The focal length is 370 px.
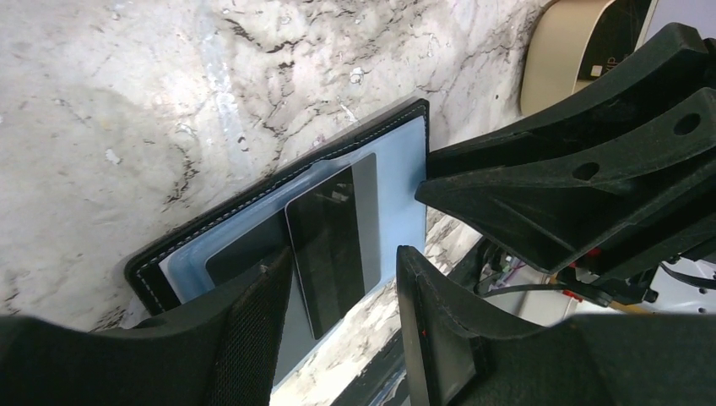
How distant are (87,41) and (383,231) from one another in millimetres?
148

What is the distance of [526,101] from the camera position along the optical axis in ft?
1.047

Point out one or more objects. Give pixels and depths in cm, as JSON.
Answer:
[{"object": "tan dish", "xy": [566, 51], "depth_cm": 27.7}]

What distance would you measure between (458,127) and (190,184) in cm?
18.9

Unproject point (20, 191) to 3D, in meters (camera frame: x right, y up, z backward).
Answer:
(-0.081, 0.004, -0.086)

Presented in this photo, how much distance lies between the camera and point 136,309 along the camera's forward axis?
11.9 cm

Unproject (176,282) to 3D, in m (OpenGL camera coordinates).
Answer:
(-0.061, -0.025, -0.120)

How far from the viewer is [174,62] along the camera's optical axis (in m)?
0.102

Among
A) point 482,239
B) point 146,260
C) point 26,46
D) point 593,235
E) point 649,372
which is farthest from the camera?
point 482,239

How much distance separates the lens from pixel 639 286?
1.148ft

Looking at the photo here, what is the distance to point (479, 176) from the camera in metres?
0.175

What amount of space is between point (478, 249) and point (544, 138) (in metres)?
0.237

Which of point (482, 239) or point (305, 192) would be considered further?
point (482, 239)

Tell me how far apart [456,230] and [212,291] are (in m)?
0.260

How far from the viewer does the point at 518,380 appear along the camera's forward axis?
4.5cm

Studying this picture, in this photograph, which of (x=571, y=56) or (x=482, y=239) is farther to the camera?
(x=482, y=239)

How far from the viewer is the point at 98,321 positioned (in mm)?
111

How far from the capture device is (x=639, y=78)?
14.4 cm
